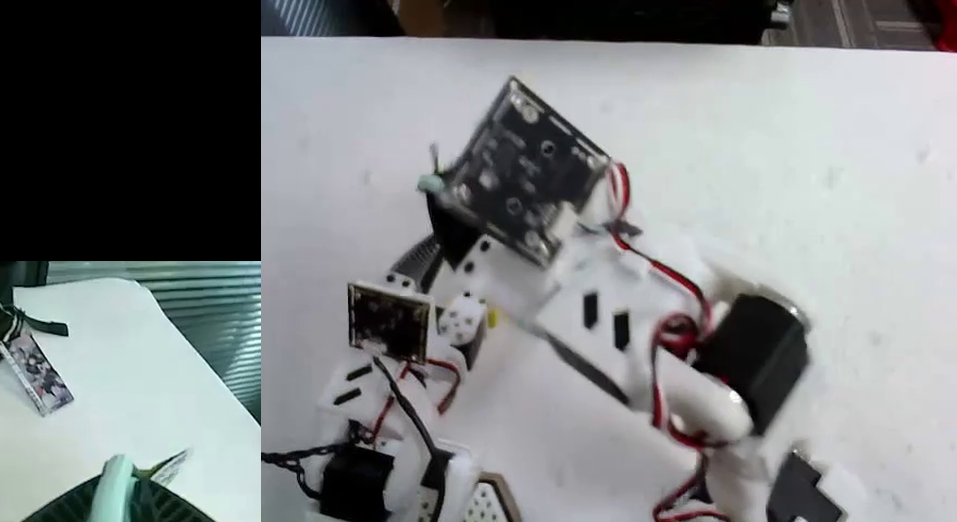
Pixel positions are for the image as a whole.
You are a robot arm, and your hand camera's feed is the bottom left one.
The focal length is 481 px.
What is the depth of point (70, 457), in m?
0.516
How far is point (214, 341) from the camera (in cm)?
103.0
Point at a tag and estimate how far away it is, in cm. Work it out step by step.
Position in the image: (38, 376)
Endpoints: (11, 337), (59, 408)
Span in pixels = √((59 - 11)² + (408 - 337)²) = 86 px
Real span ≈ 9.9 cm
Distance = focal length · real span / span in pixels = 481 · 9.9 / 86 = 55.4 cm
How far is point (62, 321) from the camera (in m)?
0.671
